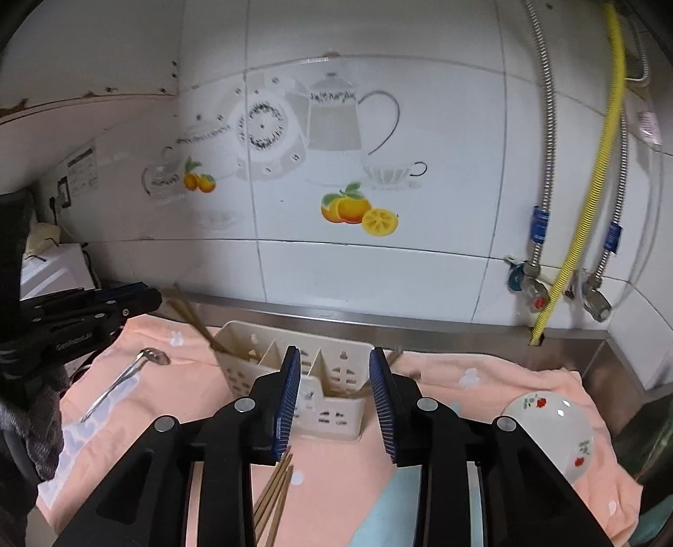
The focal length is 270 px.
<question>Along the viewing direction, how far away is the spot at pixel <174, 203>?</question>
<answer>38.6 cm</answer>
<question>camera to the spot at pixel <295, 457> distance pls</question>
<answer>30.1 cm</answer>
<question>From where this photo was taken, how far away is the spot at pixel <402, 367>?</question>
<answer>39.3 cm</answer>
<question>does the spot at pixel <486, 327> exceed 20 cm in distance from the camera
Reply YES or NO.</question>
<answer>YES</answer>
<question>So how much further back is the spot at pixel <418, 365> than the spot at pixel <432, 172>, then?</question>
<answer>8.7 cm</answer>
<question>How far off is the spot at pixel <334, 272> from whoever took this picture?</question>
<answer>38.7 cm</answer>
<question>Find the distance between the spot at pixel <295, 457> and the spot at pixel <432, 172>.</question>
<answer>40.8 cm</answer>
